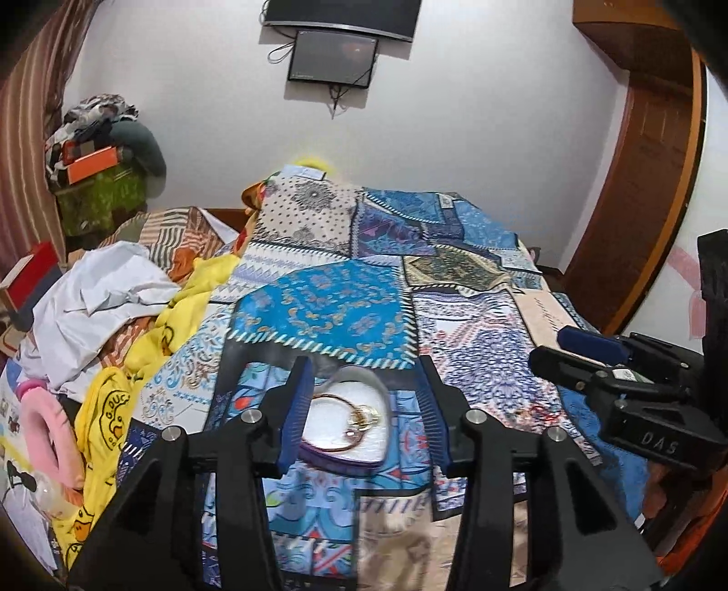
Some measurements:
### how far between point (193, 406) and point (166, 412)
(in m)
0.038 metres

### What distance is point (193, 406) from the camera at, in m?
0.238 metres

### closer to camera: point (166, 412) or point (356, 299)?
Point (166, 412)

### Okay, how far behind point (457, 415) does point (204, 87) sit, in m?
0.886 metres

